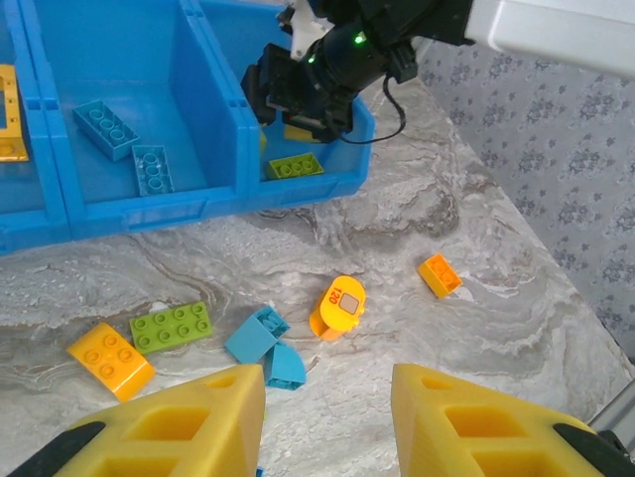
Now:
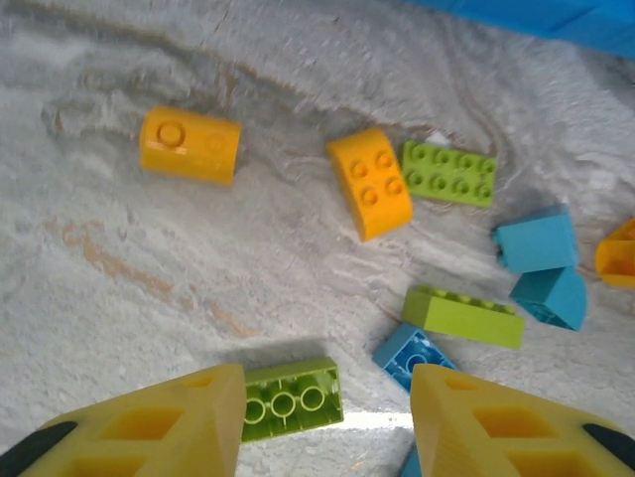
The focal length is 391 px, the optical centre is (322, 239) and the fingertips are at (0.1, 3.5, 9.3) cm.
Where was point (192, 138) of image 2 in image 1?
out of view
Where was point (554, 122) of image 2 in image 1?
[239, 260]
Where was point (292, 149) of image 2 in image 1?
[37, 368]
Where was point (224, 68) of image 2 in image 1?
out of view
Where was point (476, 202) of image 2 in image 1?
[202, 334]
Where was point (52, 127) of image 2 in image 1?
out of view
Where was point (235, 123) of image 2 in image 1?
out of view
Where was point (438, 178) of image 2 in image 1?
[161, 333]
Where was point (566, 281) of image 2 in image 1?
[280, 355]
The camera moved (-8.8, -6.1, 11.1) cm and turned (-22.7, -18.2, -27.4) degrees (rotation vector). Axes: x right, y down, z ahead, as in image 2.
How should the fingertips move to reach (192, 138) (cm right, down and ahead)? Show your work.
In image 1: out of view, so can't triangulate
Depth by eye ≈ 18.9 cm
Right of the camera = (x − centre x) × depth / focal length = (192 − 322) × 18.9 / 391 = -6.3 cm
Down from the camera = (y − centre y) × depth / focal length = (138 − 239) × 18.9 / 391 = -4.9 cm
Offset = (right, down, depth) − fingertips = (-6.3, -4.9, 18.9) − (0.1, 3.5, 9.3) = (-6.4, -8.4, 9.6) cm
Between the fingers? no
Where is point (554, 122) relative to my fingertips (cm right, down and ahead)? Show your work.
In image 1: (239, 260)
Lens distortion: small
Corrected for the turn = (239, 260) rotated by (22.7, 18.2, 27.4) degrees = (398, 92)
Disparity in x = 398 − 554 = -156 px
Pixels from centre = 398 − 322 = 76 px
Depth = (focal length × move right − pixels from centre × move ahead) / disparity = (391 × (-8.8) − 76 × 11.1) / (-156) = (-3440.8 − 843.6) / (-156) = -4284.4 / (-156) = 27.5 cm
Right of the camera ≈ 16.6 cm
Down from the camera ≈ -8.3 cm
Offset = (right, down, depth) − fingertips = (16.6, -8.3, 27.5) − (0.1, 3.5, 9.3) = (16.5, -11.8, 18.2) cm
Between the fingers? no
